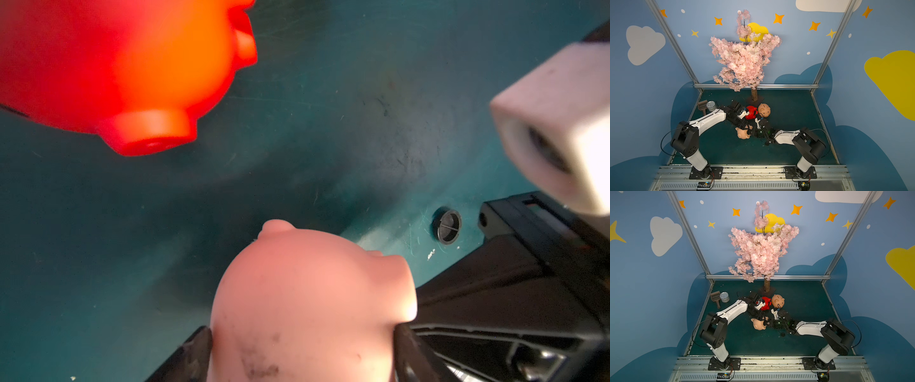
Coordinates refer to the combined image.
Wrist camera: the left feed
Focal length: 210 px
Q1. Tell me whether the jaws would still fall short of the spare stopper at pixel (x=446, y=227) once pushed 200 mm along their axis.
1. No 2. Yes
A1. 1

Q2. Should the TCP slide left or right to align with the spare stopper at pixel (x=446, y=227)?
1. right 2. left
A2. 1

